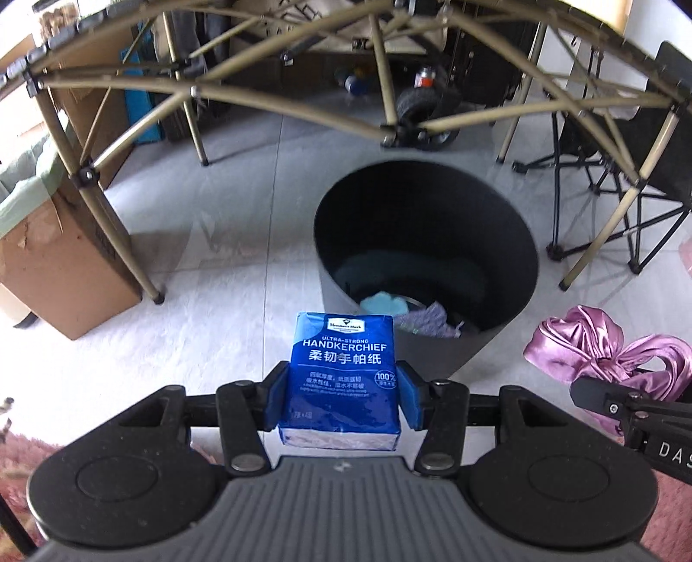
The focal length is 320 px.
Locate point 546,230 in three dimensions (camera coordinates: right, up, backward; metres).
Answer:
(0.492, 0.142, -0.667)

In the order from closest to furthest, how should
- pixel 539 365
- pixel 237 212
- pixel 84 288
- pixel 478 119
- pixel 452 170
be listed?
pixel 539 365
pixel 478 119
pixel 452 170
pixel 84 288
pixel 237 212

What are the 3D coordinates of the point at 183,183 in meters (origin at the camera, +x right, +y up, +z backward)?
(-0.417, 0.273, -0.731)

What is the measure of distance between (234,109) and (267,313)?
806mm

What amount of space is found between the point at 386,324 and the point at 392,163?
0.775 ft

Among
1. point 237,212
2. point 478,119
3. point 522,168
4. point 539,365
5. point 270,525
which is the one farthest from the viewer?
point 522,168

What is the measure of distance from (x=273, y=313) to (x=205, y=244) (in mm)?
227

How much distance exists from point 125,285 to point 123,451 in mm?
567

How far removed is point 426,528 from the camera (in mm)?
41

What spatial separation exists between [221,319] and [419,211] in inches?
14.68

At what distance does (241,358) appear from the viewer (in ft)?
1.638

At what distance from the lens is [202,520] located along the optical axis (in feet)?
0.132

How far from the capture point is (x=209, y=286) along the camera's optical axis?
0.570 meters

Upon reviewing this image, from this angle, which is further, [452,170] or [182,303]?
[182,303]

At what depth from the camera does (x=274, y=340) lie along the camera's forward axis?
20.39 inches

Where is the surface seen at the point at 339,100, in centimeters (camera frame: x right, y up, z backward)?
(-1.6, 63.4, -96.0)

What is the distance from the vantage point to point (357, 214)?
0.373 metres

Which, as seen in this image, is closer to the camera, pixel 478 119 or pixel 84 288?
pixel 478 119

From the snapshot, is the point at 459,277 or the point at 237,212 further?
the point at 237,212

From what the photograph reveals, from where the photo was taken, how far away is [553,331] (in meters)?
0.180

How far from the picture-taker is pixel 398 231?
1.417ft

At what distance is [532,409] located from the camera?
79mm
